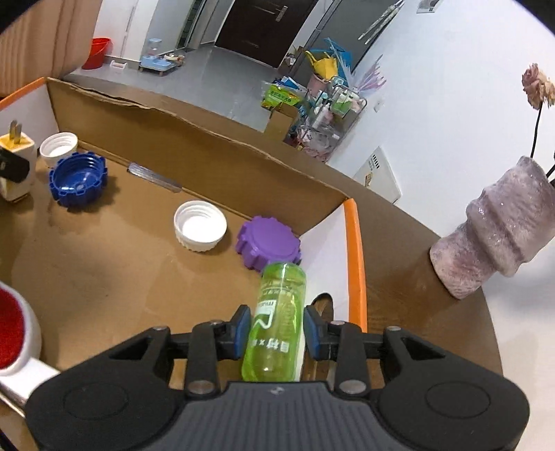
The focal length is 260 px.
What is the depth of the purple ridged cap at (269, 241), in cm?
22.2
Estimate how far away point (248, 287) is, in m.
0.196
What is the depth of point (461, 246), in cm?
32.2
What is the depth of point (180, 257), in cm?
18.4
